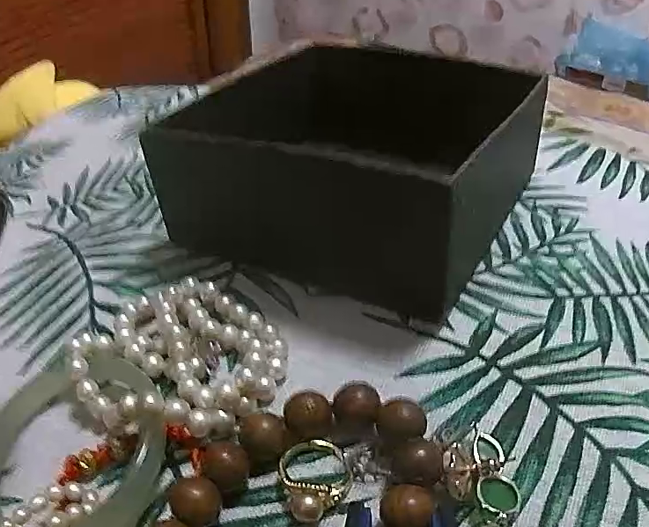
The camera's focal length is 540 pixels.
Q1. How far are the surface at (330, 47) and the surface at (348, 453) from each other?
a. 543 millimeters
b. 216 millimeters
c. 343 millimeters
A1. b. 216 millimeters

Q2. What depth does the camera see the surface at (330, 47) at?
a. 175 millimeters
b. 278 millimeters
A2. b. 278 millimeters

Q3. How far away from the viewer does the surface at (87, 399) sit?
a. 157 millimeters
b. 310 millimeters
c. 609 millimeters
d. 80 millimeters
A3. a. 157 millimeters

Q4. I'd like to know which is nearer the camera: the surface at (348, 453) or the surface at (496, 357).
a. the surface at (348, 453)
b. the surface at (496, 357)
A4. a. the surface at (348, 453)

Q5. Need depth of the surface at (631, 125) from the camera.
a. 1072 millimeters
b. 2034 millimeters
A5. a. 1072 millimeters

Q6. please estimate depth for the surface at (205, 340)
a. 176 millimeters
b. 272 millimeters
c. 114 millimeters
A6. a. 176 millimeters

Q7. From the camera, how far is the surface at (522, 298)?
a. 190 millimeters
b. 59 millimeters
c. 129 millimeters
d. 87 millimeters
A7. a. 190 millimeters

